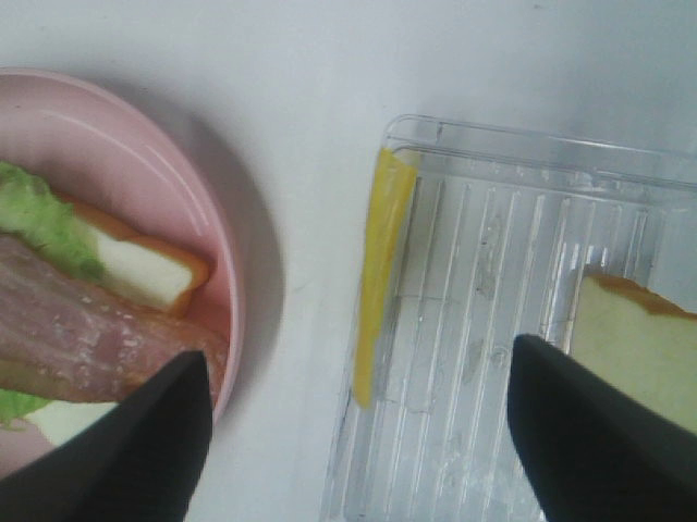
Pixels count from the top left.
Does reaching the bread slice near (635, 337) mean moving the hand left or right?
Easy: right.

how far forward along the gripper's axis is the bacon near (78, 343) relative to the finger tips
10.2 cm more.

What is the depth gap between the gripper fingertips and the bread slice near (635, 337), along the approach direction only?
Estimated 7.2 cm.

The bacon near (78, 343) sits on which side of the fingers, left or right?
Hmm, left.

